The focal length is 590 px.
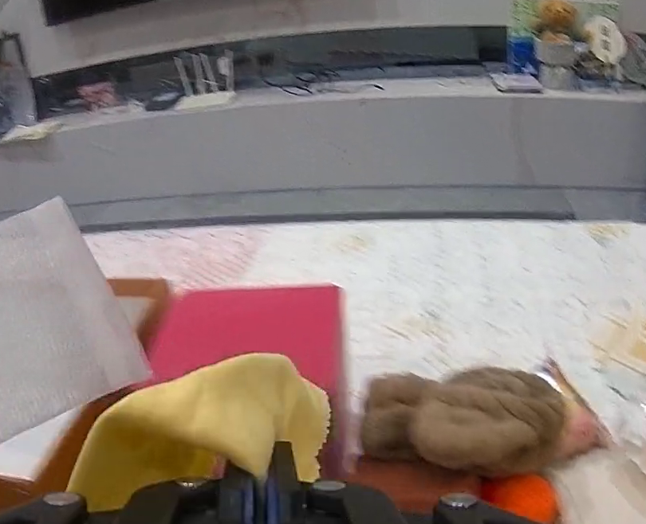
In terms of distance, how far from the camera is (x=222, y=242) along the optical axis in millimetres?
779

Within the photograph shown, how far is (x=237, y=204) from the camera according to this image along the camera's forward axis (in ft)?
6.403

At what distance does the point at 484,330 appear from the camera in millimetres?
553

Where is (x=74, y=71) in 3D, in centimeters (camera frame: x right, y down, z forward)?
(-97.8, -79.0, 217.7)

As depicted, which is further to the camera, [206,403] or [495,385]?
[495,385]

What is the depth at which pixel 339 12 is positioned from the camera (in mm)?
1922

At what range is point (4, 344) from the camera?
0.247 metres

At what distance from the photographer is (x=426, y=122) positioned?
1.832 metres

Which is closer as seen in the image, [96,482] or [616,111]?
[96,482]

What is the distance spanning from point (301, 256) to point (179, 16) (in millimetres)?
1630

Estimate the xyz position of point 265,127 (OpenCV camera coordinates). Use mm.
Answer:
(-185, -444, 1931)

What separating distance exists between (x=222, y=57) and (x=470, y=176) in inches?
37.77

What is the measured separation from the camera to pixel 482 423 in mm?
311

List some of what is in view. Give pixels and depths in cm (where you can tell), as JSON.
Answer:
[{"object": "brown yarn skein", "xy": [462, 415], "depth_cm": 32.2}, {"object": "pink-lidded box", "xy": [263, 328], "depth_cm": 38.3}, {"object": "yellow cloth", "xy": [192, 424], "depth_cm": 11.5}, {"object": "table", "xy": [471, 271], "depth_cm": 64.8}, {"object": "orange ball", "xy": [523, 497]}, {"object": "brown block", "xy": [424, 486], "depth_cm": 30.1}]

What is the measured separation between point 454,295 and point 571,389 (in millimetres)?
200

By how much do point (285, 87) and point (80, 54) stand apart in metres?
0.843

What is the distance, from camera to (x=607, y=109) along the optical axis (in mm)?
1685

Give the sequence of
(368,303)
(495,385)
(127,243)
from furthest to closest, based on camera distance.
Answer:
(127,243) → (368,303) → (495,385)
